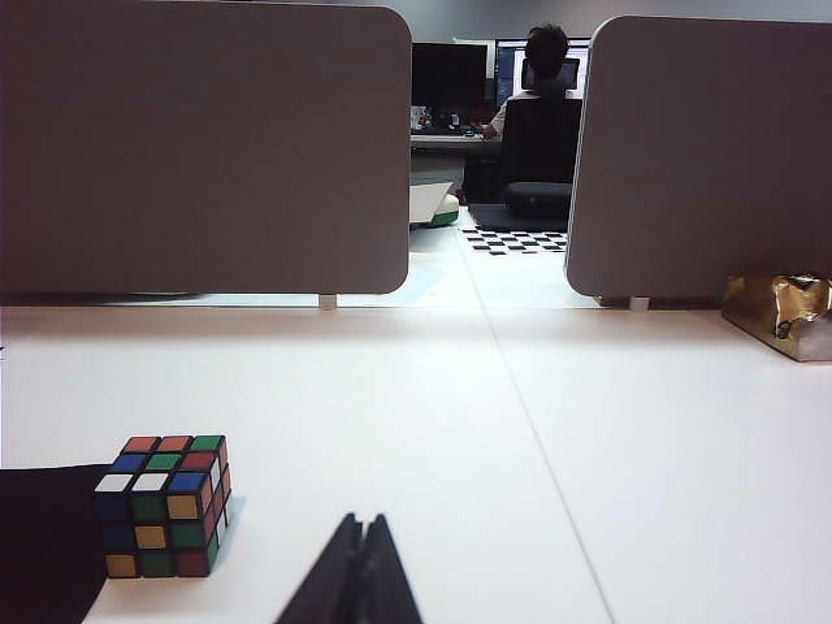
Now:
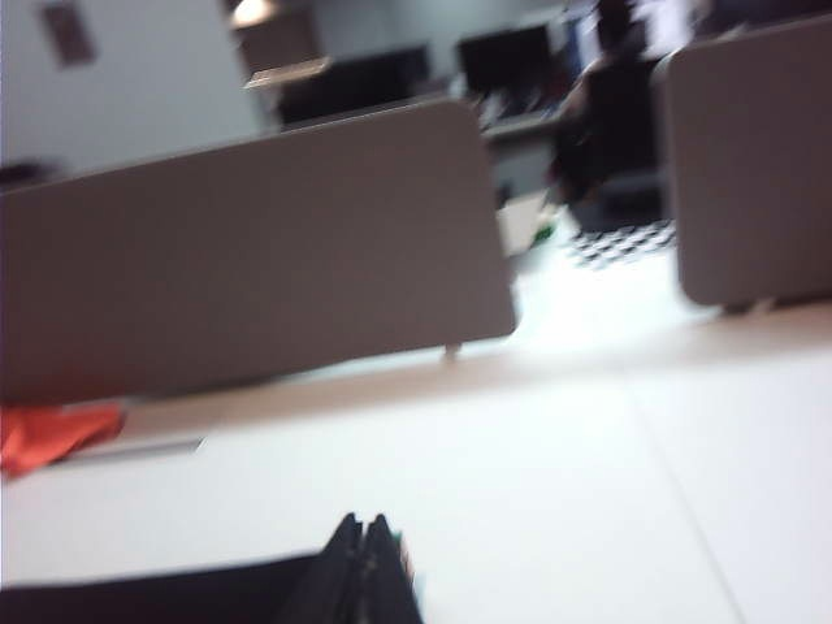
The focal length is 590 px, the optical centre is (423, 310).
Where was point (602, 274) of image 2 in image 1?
[492, 261]
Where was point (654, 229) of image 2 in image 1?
[544, 236]
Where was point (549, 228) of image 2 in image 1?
[451, 213]
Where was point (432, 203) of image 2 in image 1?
[333, 124]
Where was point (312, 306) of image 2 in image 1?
[177, 217]
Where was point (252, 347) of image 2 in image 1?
[95, 254]
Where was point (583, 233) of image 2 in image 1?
[478, 230]
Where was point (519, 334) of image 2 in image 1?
[402, 296]
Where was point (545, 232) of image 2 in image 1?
[447, 215]
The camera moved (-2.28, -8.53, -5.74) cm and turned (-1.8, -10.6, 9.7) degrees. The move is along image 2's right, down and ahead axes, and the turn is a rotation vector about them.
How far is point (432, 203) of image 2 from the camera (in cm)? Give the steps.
Match in image 1: (333, 124)
Lens distortion: small
Without the rotation = (333, 124) rotated by (1.8, 10.6, -9.7) degrees = (411, 115)
Parallax in y = 115 − 203 = -88 px
Pixels from centre = 115 − 310 = -195 px
Depth = (focal length × move down − pixels from centre × move ahead) / parallax = (590 × (-8.53) − (-195) × (-5.74)) / (-88) = (-5032.7 − 1119.3) / (-88) = -6152 / (-88) = 69.9 cm
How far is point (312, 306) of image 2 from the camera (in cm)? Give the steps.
Match in image 1: (177, 217)
Lens distortion: small
Without the rotation = (177, 217) rotated by (1.8, 10.6, -9.7) degrees = (283, 236)
Parallax in y = 236 − 306 = -70 px
Pixels from centre = 236 − 310 = -74 px
Depth = (focal length × move down − pixels from centre × move ahead) / parallax = (590 × (-8.53) − (-74) × (-5.74)) / (-70) = (-5032.7 − 424.76) / (-70) = -5457.46 / (-70) = 78.0 cm
